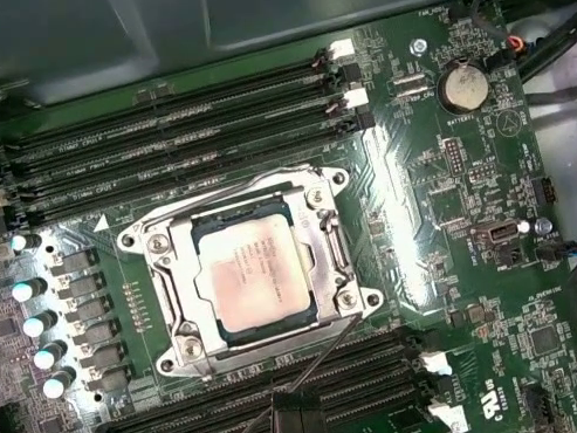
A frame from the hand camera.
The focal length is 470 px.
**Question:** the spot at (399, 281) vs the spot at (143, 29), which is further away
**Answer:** I'd go with the spot at (399, 281).

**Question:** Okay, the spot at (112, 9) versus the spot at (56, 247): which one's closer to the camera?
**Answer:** The spot at (112, 9) is nearer the lens.

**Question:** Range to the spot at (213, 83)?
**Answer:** 19.9 centimetres, roughly.

